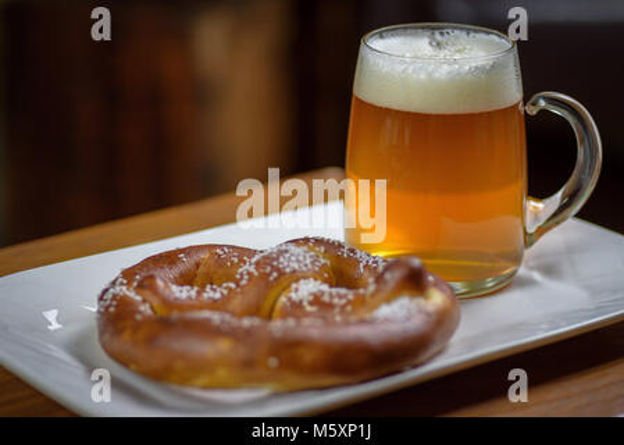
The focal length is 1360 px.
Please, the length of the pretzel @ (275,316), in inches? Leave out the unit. 5.7
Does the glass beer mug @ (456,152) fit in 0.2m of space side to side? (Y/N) Y
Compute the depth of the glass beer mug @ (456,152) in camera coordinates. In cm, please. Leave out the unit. 61.9
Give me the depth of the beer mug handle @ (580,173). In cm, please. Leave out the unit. 66.3
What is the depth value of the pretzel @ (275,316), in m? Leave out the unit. 0.559
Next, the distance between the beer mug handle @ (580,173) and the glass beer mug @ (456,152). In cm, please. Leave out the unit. 7.9
